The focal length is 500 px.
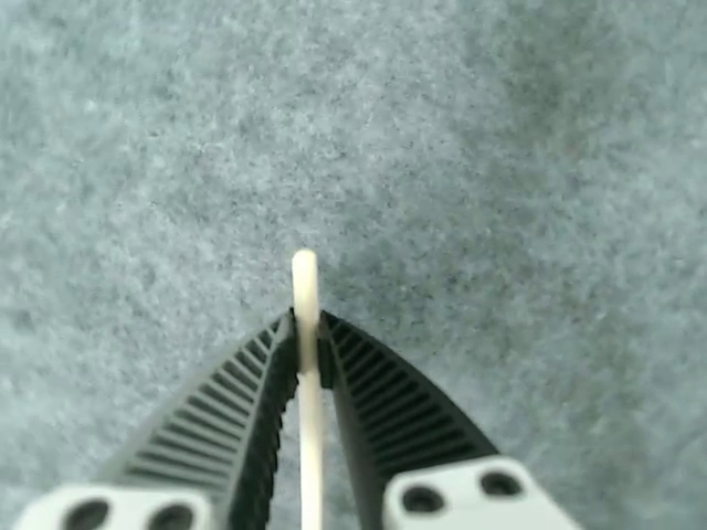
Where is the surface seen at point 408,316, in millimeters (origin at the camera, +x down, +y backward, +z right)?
(18, -170, 21)

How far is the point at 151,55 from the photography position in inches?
6.07

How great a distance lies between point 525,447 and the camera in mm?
175

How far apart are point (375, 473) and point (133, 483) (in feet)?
0.122

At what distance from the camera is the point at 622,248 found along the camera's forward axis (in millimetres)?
165

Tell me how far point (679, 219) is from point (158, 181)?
0.168m

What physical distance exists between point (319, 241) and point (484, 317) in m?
0.061

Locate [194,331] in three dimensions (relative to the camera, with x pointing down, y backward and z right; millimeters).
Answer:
(23, -165, -49)

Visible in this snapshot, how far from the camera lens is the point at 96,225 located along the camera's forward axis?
0.527ft

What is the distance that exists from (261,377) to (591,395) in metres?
0.124

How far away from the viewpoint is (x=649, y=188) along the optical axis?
16.3 cm

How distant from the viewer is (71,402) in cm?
16.7

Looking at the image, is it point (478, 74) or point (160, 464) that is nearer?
point (160, 464)

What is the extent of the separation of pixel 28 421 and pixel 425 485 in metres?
0.150

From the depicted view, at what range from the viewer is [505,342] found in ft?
0.556

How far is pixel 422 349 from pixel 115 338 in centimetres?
10.1

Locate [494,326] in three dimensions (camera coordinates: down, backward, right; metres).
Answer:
(0.022, -0.169, 0.050)

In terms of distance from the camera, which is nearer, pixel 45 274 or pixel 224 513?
pixel 224 513

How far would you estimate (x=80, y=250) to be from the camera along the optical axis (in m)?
0.161

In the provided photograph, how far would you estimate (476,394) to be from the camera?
17.2cm

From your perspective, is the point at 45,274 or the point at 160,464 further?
the point at 45,274
